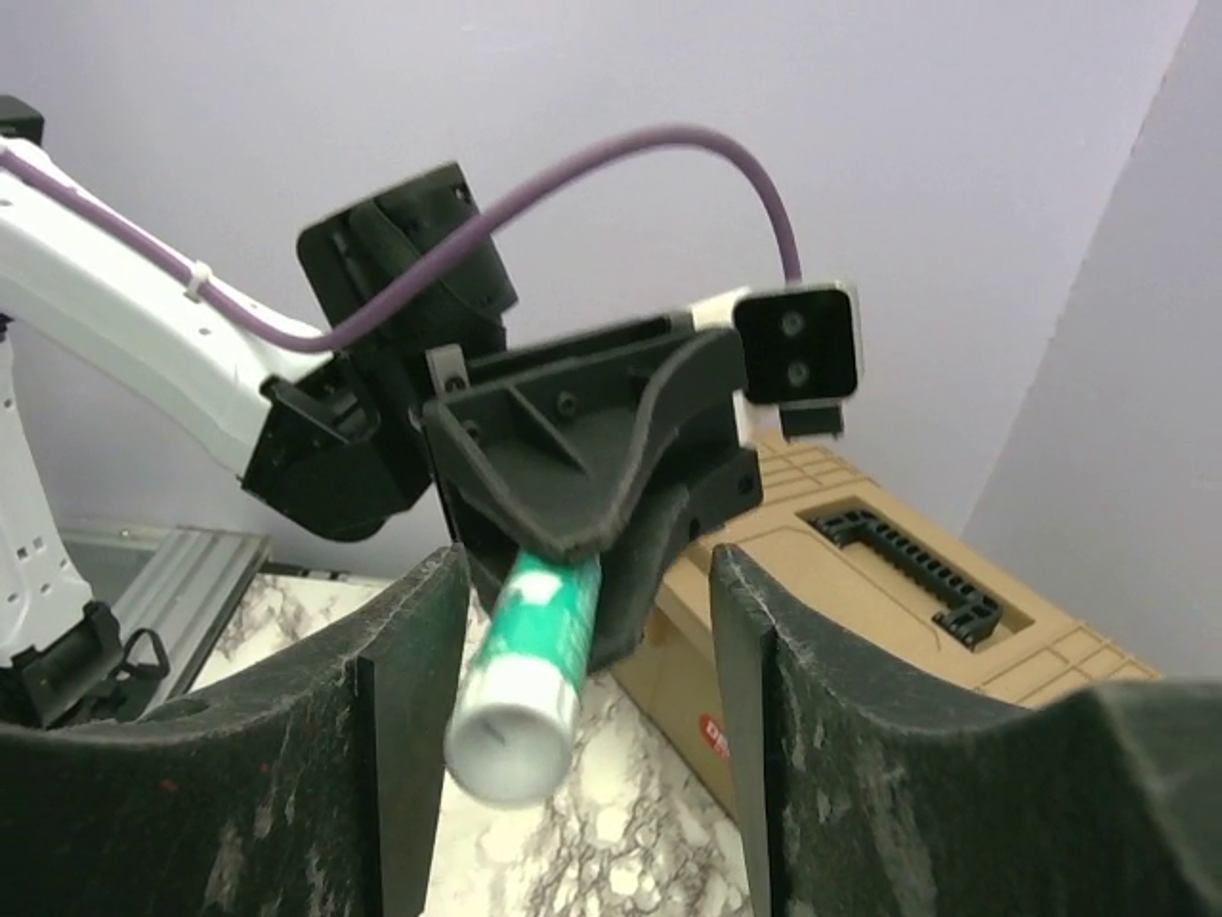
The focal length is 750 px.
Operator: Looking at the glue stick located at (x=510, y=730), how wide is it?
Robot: 1.7 centimeters
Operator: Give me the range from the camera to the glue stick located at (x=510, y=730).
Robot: 11.0 centimeters
